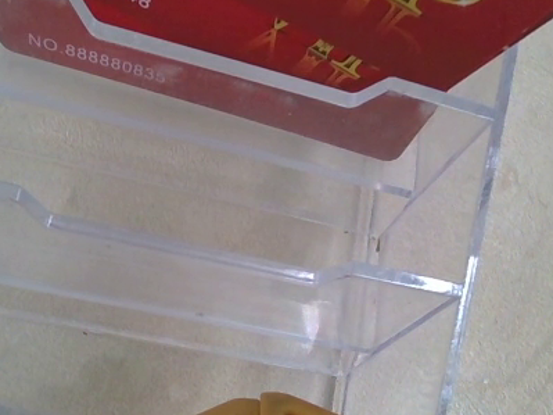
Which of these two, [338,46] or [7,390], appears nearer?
[338,46]

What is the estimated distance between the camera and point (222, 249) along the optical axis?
5.52 inches

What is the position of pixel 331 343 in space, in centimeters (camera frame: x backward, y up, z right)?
(-14.3, -3.6, 1.5)

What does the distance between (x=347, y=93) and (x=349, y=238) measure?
0.058 meters

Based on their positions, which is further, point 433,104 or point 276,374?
point 276,374

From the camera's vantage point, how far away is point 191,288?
0.447 feet

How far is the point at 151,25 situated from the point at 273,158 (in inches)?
2.37

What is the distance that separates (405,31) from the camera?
91 millimetres

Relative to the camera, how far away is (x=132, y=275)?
0.436 ft

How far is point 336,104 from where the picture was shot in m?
0.104

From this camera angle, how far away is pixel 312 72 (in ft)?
0.338

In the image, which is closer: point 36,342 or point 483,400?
point 36,342

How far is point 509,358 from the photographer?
15.7 cm

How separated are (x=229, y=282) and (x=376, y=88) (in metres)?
0.064

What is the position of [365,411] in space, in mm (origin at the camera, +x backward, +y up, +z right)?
(-142, -54, 23)

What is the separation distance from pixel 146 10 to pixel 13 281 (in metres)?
0.072

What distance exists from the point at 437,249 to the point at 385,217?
0.70 inches

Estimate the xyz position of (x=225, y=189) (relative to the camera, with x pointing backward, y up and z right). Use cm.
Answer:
(-14.5, 0.5, -1.4)

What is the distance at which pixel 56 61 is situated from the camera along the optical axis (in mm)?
108

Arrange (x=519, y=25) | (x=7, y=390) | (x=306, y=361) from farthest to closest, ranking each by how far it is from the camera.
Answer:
(x=306, y=361), (x=7, y=390), (x=519, y=25)

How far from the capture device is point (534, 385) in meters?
0.158

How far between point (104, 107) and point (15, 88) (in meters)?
0.022

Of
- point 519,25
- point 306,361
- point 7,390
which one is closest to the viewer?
point 519,25
